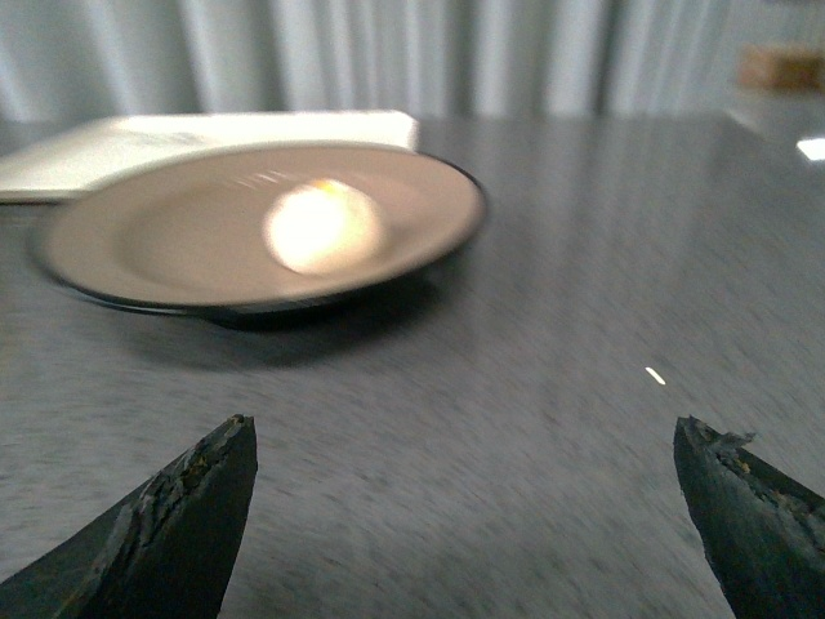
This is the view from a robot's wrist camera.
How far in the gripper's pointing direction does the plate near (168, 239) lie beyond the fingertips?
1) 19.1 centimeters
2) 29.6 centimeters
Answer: 1)
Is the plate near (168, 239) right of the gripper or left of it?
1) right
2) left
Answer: 2)
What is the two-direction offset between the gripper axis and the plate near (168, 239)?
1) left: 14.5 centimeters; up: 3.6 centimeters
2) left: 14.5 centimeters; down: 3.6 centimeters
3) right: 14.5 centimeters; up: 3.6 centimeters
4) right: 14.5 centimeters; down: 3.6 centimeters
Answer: 2)
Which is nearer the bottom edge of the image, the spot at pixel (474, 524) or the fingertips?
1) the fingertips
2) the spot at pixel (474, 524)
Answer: 2)
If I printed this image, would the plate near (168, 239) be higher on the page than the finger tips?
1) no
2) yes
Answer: 2)
